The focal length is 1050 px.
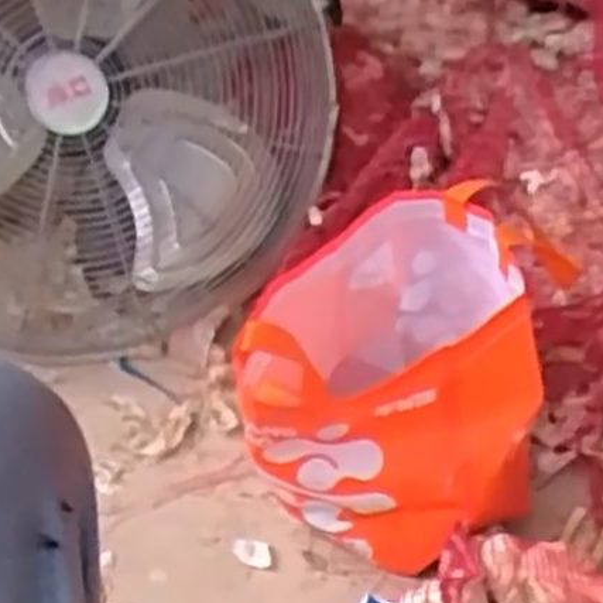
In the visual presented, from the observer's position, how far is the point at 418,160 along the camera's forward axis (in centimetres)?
109.1

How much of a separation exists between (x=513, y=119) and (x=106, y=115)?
1.376ft

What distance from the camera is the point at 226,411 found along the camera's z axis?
41.12 inches

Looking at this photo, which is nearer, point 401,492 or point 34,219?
point 401,492

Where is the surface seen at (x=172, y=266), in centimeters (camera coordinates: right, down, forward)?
(-13.7, -3.8, 111.9)

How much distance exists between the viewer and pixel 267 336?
2.614ft

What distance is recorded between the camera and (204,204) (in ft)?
3.660

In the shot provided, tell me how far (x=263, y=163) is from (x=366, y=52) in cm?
17.4

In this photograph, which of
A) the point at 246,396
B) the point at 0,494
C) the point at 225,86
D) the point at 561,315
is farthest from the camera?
the point at 225,86

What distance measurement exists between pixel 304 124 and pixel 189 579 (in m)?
0.483

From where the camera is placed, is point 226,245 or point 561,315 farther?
point 226,245

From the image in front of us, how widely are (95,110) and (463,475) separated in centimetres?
48.7

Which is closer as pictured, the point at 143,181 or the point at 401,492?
the point at 401,492

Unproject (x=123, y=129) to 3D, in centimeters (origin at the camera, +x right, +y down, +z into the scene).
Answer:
(-18.4, -17.8, 108.7)

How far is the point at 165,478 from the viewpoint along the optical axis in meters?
0.997

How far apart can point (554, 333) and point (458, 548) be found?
0.249 metres

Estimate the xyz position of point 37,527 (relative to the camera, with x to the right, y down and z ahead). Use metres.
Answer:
(-0.092, 0.079, 0.364)

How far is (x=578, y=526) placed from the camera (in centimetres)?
93.6

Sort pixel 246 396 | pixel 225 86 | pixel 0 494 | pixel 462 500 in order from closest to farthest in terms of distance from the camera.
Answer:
pixel 0 494, pixel 246 396, pixel 462 500, pixel 225 86

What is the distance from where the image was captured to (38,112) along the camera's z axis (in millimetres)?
1029

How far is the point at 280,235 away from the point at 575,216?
0.969 feet

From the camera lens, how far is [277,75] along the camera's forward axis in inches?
43.62

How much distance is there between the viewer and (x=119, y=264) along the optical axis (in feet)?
3.737
